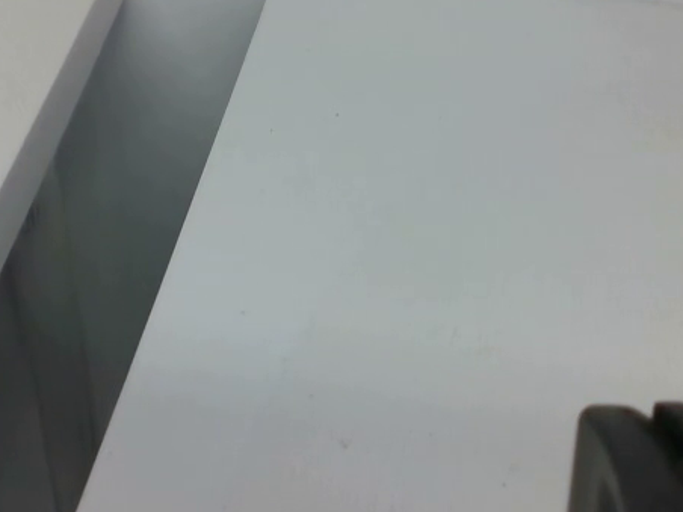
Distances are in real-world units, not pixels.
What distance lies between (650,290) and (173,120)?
0.38 meters

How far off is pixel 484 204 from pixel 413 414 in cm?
12.0

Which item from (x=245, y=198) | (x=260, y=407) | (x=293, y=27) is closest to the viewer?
(x=260, y=407)

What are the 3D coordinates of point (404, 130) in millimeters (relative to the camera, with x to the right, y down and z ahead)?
(29, -59, 428)

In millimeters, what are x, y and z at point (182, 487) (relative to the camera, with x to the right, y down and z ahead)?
(-48, 70, 276)

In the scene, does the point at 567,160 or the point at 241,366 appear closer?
the point at 241,366

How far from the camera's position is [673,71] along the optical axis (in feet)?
1.60

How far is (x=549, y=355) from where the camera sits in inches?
12.98

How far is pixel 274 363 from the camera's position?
1.035 feet

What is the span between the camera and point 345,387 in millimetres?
310

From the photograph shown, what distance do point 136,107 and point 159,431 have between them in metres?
0.39

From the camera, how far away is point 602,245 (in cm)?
37.8

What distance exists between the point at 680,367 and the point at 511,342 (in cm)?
5.8

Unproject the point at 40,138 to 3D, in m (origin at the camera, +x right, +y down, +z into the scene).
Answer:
(-0.142, -0.055, 0.422)

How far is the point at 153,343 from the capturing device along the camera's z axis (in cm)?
31.7

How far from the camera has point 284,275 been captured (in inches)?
13.71

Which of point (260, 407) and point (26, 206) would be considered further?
point (26, 206)

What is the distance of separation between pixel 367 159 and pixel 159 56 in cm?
25.2

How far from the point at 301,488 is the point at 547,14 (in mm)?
347

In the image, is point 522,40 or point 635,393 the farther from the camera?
point 522,40

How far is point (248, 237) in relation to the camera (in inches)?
14.28

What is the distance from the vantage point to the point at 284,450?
0.949ft

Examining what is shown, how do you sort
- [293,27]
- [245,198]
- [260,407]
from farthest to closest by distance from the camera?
[293,27] → [245,198] → [260,407]
